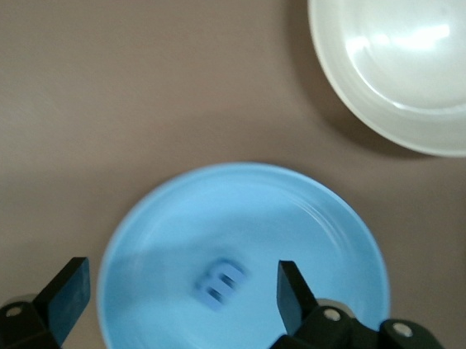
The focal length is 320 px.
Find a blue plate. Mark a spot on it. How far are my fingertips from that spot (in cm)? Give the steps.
Where the fingertips would meet: pixel (184, 275), depth ≈ 16.4 cm
Blue plate: pixel (221, 224), depth ≈ 23.2 cm
Ahead = object depth − fingertip depth = 23.2 − 16.4 = 6.8 cm
Right of the fingertips ≈ 2.3 cm
Down from the fingertips ≈ -1.1 cm
Total distance = √(ahead² + right² + down²) = √(6.8² + 2.3² + (-1.1)²) = 7.3 cm
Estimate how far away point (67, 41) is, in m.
0.23
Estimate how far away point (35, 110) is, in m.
0.23
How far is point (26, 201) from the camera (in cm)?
23.8
